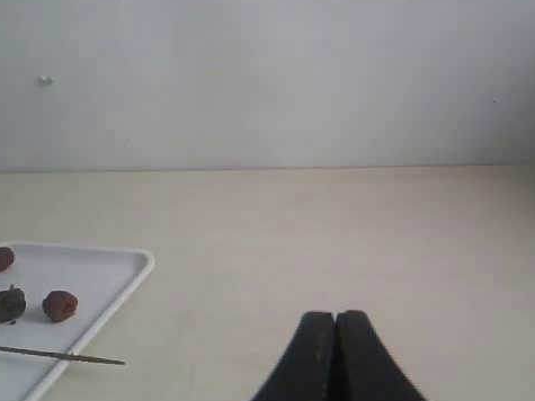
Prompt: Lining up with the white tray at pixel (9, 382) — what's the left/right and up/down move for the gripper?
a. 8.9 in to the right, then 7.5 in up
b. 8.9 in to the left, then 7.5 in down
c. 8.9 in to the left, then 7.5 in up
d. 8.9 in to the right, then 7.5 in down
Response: b. 8.9 in to the left, then 7.5 in down

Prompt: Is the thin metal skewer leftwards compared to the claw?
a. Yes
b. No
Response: a. Yes

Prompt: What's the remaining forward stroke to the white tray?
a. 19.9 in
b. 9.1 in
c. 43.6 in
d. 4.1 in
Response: b. 9.1 in

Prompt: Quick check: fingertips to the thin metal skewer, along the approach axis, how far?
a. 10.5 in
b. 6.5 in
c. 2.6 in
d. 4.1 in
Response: a. 10.5 in

